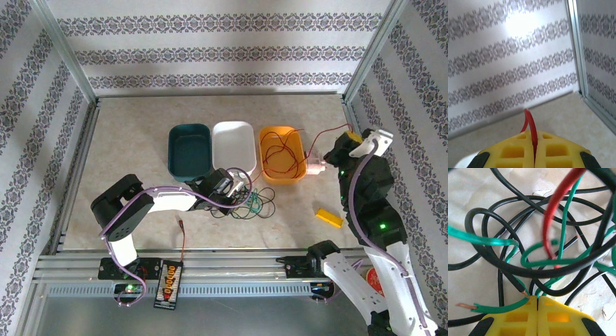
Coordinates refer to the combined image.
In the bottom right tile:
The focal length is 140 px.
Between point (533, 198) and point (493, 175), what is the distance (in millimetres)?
33

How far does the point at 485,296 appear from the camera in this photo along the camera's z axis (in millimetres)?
92

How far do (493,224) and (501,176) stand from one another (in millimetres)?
34

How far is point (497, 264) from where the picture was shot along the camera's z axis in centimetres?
5.4

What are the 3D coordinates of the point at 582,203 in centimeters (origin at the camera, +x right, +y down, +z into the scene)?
(4.4, -4.2, 11.8)

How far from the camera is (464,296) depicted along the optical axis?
0.290ft

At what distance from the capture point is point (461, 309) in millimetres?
87

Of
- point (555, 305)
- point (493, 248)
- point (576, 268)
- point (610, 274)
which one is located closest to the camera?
point (576, 268)

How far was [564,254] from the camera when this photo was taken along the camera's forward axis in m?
0.110

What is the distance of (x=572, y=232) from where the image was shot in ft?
0.374

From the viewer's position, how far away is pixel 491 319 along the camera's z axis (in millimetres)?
63

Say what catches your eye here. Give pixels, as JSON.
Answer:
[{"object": "green cable", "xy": [496, 309]}]

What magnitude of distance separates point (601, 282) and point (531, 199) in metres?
0.091

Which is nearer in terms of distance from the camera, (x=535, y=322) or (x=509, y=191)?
(x=535, y=322)

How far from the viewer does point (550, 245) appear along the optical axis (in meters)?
0.105

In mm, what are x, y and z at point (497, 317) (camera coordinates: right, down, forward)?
(-16, 31, 64)

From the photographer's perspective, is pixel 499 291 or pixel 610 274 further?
pixel 610 274
